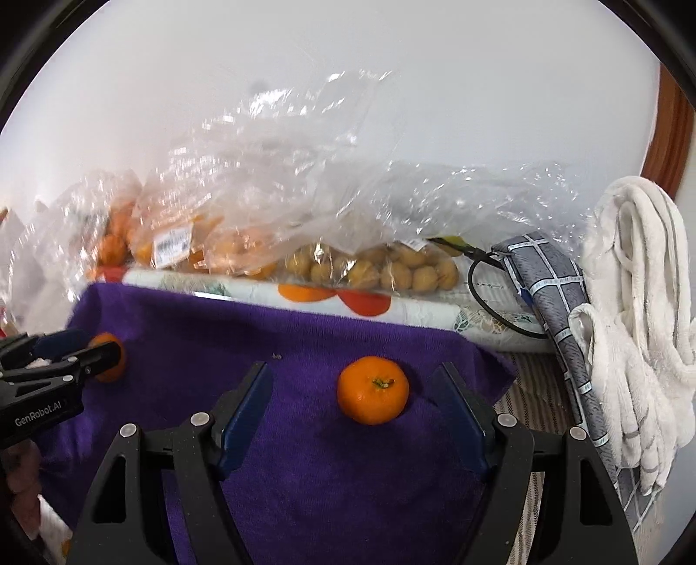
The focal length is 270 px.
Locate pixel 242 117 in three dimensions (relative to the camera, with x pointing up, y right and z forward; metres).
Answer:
(0.167, -0.104, 0.194)

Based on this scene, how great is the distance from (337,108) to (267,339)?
0.179 m

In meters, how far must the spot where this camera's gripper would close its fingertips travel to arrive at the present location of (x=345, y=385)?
0.020

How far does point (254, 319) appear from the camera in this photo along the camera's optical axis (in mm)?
168

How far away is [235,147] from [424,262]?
209mm

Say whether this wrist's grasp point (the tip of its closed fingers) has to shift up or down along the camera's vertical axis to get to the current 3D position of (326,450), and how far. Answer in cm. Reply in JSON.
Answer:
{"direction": "down", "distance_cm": 5.5}

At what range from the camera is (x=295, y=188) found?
21.0cm

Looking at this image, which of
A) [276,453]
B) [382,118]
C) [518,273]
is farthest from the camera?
[518,273]

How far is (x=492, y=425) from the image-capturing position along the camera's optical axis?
67mm

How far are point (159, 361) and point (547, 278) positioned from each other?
30.9 centimetres

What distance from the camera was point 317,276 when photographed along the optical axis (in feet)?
0.710

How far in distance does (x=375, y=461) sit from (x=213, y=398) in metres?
0.111

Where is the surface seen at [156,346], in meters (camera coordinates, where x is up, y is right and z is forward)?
(-0.041, -0.157, 0.169)

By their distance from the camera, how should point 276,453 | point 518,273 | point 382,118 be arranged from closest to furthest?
1. point 276,453
2. point 382,118
3. point 518,273

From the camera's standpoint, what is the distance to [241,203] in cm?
21.6

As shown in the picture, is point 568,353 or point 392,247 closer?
point 568,353

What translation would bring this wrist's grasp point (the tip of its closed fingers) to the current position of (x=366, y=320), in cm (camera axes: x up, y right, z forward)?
(2.1, 0.7, 3.9)

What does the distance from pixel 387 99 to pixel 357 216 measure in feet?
0.319

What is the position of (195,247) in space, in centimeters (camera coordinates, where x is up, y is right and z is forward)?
(4.5, -14.4, 21.1)

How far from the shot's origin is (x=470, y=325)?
0.591 feet

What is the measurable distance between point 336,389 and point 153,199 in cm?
25.6

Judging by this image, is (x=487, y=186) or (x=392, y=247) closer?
(x=487, y=186)

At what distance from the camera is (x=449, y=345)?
15.8 centimetres

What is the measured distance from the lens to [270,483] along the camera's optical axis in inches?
4.79

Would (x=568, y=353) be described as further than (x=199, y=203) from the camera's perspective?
No

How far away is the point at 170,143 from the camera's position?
0.220 metres

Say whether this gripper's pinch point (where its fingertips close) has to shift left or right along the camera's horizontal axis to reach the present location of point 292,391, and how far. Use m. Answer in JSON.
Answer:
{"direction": "left", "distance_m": 0.040}
